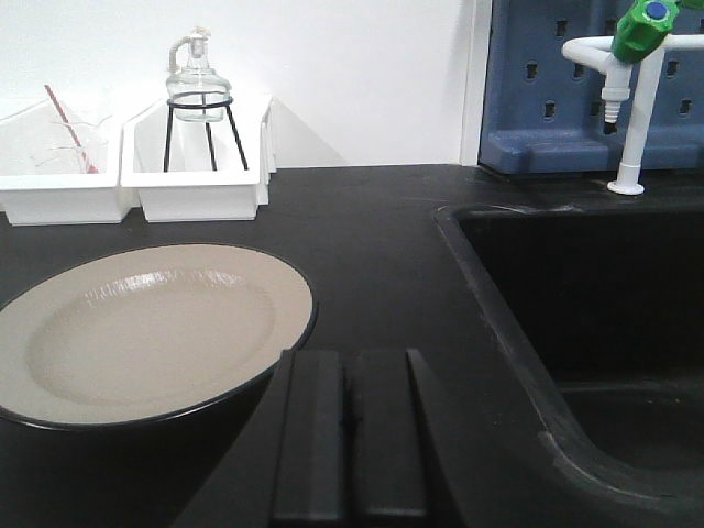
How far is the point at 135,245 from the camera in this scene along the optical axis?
0.619 meters

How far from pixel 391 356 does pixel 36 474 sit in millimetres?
302

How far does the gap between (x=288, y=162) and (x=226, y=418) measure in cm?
56.2

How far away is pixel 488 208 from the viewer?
68.4 centimetres

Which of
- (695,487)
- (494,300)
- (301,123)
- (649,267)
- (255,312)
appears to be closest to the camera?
(695,487)

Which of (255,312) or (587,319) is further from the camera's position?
(587,319)

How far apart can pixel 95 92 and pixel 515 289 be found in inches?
25.50

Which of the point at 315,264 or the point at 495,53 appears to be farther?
the point at 495,53

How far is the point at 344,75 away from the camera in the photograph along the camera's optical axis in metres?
0.799

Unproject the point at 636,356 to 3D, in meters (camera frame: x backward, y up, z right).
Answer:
(-0.764, -0.153, 0.396)

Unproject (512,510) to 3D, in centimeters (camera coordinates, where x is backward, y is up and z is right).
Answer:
(-6.8, -3.3, 2.0)

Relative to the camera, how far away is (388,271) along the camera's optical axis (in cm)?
54.3

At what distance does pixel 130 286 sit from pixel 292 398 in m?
0.391

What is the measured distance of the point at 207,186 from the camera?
2.066 feet

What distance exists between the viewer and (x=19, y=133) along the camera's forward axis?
26.32 inches

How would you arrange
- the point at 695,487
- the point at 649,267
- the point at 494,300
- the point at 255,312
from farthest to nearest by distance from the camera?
1. the point at 649,267
2. the point at 494,300
3. the point at 255,312
4. the point at 695,487

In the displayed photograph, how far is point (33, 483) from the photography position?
313mm

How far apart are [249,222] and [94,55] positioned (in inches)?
13.84

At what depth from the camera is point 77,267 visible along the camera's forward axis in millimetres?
451

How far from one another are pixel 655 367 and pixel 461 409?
549 millimetres

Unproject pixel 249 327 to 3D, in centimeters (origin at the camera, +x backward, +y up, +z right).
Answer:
(-40.4, -5.9, -7.5)

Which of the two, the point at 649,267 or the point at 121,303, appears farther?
the point at 649,267

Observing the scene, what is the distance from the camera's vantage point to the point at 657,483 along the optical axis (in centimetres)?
30.4
